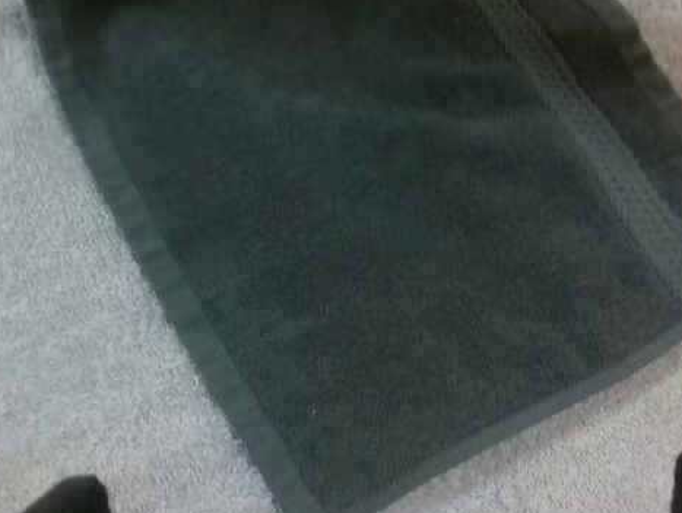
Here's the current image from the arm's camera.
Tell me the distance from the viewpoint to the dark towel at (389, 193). I'd say 379 mm.
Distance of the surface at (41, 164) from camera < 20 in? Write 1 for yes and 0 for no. 1
